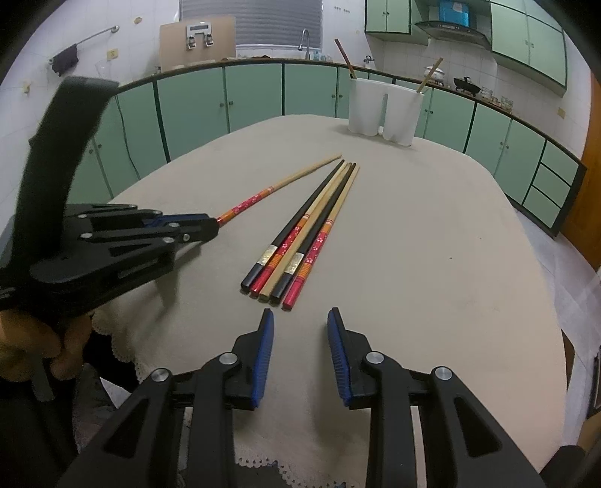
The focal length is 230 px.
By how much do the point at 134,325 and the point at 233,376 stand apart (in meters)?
0.10

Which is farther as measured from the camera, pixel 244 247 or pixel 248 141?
pixel 248 141

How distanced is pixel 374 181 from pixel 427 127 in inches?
90.42

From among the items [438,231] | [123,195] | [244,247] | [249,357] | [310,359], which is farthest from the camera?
[123,195]

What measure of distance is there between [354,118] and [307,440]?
20.28 inches

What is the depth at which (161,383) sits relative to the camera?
0.06 m

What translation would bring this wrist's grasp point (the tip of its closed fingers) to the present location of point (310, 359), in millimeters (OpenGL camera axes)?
(4, -19, 13)

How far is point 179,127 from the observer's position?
1.12 meters

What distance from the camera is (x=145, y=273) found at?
0.326ft

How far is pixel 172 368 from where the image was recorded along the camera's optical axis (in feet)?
0.34

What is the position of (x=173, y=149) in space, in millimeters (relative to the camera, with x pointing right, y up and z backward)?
(-806, 675, -1189)

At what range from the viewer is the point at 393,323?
0.429 ft

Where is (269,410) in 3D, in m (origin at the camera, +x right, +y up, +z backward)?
(-0.015, -0.077, -0.094)

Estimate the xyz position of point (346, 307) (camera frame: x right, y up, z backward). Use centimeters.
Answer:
(2.9, -3.2, -14.0)

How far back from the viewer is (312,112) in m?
1.59

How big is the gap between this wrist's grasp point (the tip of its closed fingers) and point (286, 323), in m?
0.01

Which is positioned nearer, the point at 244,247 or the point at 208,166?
the point at 244,247

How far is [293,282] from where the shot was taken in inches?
5.88

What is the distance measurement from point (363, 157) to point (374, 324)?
11.09 inches

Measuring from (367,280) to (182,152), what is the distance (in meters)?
1.52

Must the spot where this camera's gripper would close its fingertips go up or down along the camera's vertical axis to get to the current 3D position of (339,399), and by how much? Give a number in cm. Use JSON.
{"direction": "down", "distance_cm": 3.6}

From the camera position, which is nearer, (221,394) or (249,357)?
(221,394)

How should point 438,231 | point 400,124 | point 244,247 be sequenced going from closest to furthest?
point 244,247, point 438,231, point 400,124

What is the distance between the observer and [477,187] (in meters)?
0.29

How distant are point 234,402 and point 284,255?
11.4cm

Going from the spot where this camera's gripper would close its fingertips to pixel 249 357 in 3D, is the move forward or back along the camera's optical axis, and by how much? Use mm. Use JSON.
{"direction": "back", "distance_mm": 47}

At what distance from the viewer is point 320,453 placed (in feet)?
0.26
